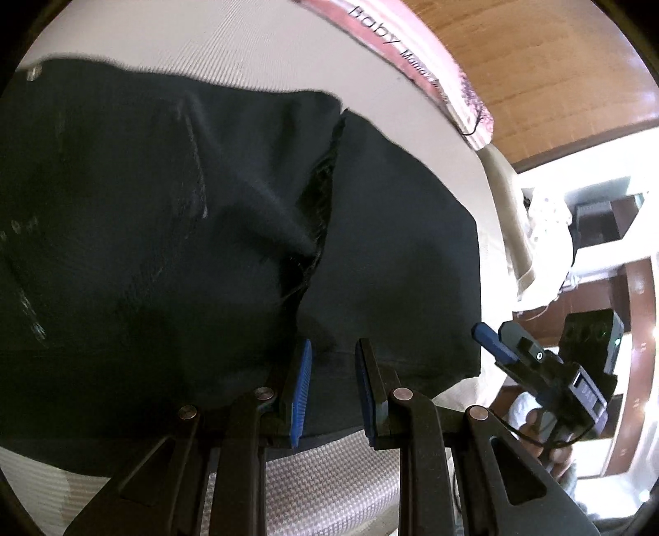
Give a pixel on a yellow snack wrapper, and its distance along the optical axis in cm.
Yellow snack wrapper not found.

please estimate depth for the surface at (x=253, y=248)
12 cm.

Could you estimate how far the beige woven mattress seen at (x=330, y=474) is from the camera?
14 cm.

how far is it the surface at (x=510, y=111) to the surface at (x=543, y=290)
82 cm.

